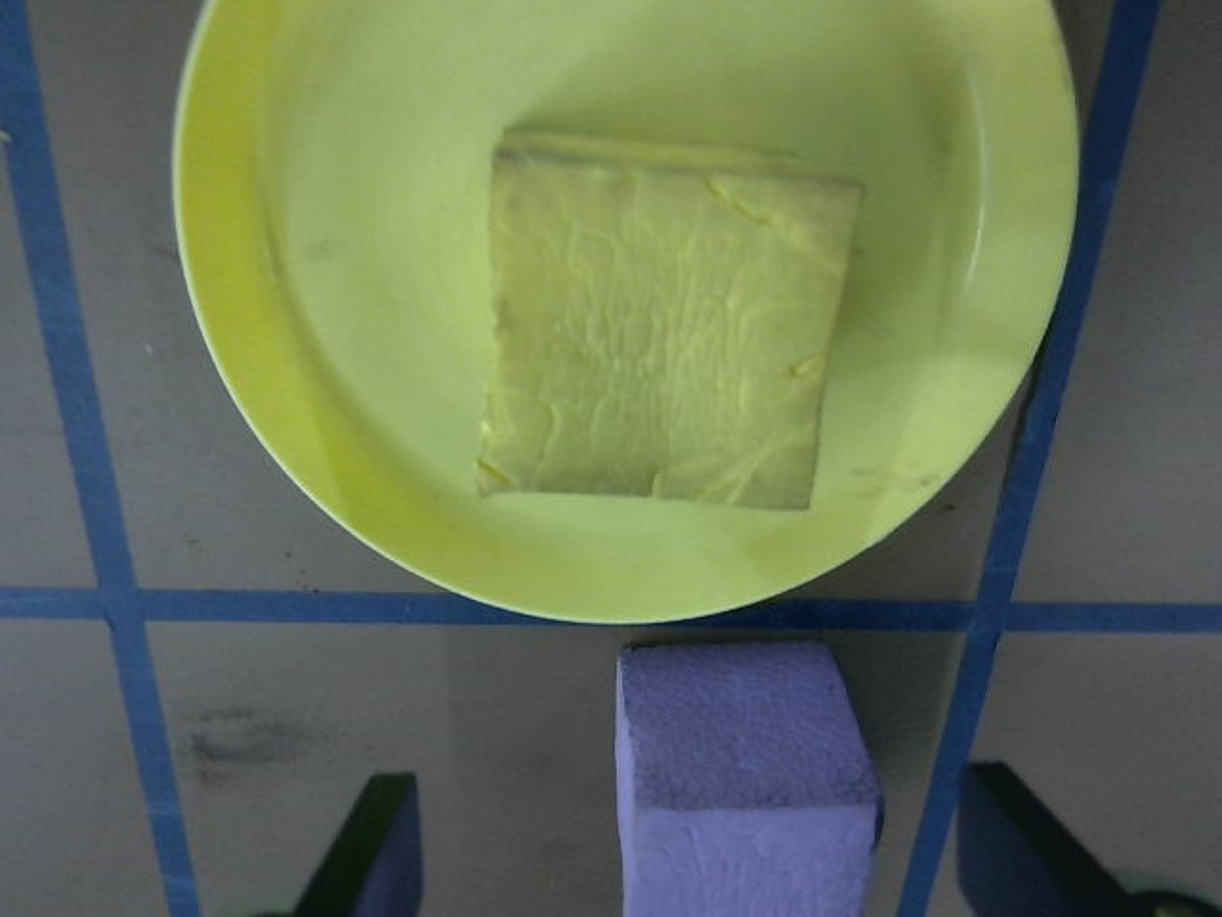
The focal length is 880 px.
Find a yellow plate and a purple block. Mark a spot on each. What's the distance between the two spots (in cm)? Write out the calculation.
Yellow plate: pixel (340, 123), depth ≈ 18.6 cm
Purple block: pixel (749, 784), depth ≈ 20.0 cm
Offset across the image ≈ 17.0 cm
Depth offset = 20.0 - 18.6 = 1.4 cm
Straight-line distance = sqrt(offset across the image^2 + depth offset^2) = sqrt(17.0^2 + 1.4^2) = 17.1 cm
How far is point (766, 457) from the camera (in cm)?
15.6
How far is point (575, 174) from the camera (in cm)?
13.7
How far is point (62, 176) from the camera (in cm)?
19.1
